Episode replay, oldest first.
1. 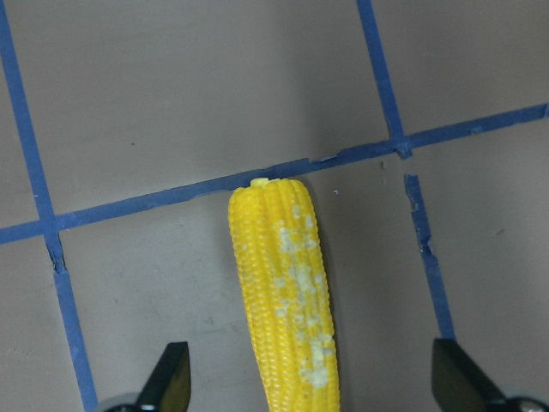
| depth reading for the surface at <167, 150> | 10 inches |
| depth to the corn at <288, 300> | 9 inches |
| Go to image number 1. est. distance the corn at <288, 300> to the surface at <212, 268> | 3 inches |
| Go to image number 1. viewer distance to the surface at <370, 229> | 10 inches |
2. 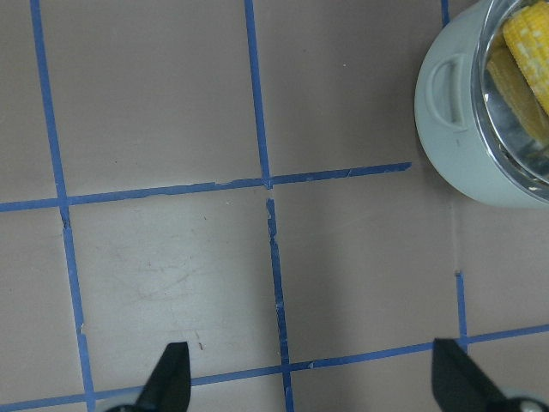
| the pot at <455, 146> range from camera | 16 inches |
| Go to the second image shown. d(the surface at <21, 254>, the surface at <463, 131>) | 20 inches |
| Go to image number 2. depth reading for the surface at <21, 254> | 18 inches |
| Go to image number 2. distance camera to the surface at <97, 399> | 19 inches |
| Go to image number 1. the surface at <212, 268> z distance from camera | 10 inches |
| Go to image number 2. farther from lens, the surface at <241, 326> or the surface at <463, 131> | the surface at <241, 326> |
